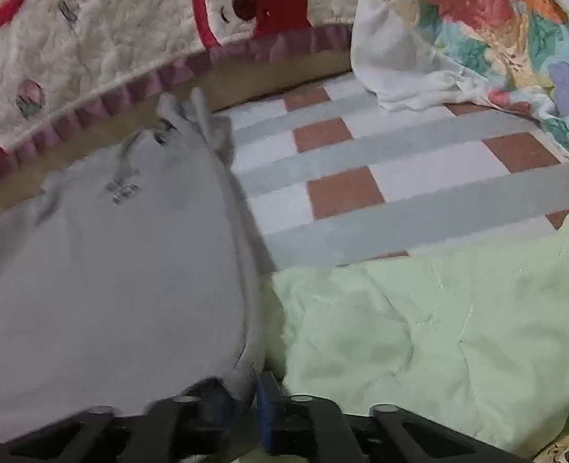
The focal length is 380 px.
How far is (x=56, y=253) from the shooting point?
475 mm

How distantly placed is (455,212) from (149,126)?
54.5 centimetres

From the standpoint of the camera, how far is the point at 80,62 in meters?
0.565

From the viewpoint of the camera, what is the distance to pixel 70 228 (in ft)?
1.689

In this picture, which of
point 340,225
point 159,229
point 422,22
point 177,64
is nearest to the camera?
point 340,225

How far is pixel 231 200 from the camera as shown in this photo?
0.399m

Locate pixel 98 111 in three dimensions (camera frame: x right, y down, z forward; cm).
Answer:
(-32.8, -23.2, 62.6)

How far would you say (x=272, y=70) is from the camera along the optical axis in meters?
0.617

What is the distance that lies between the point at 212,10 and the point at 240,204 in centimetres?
33.1

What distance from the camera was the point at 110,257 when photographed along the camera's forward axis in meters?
0.411

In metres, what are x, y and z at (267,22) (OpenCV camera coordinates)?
(-0.017, -0.326, 0.537)

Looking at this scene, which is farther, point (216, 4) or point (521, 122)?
point (216, 4)

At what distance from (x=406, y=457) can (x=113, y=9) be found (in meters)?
0.685

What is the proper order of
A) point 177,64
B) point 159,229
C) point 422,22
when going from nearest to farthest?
point 159,229 → point 422,22 → point 177,64

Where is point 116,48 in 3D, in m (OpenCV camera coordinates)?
(-0.269, -0.322, 0.563)

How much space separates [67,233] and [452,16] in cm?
66.0

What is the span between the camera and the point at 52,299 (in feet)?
1.289

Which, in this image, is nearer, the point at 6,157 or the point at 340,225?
the point at 340,225

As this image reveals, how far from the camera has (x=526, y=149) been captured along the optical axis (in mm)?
354

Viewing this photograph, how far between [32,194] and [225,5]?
56.7 cm

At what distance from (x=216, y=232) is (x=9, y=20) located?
0.589 m

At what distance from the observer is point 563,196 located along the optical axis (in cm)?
29.1

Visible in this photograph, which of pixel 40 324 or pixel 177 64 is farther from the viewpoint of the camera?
pixel 177 64
